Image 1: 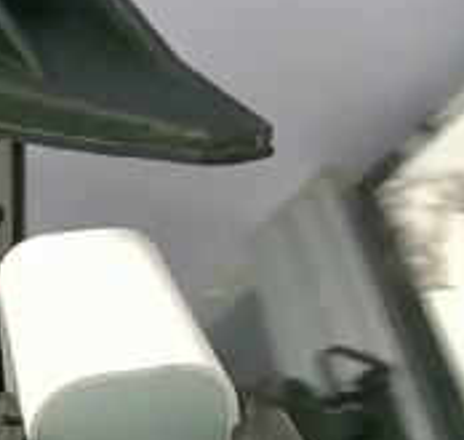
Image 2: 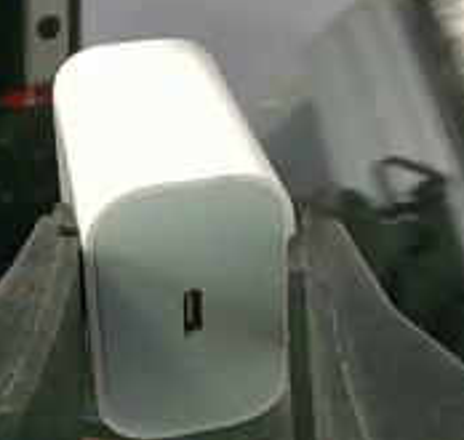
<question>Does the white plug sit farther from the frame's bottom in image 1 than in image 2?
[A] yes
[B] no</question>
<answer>[B] no</answer>
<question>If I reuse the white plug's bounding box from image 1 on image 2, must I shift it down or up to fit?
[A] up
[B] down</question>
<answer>[A] up</answer>
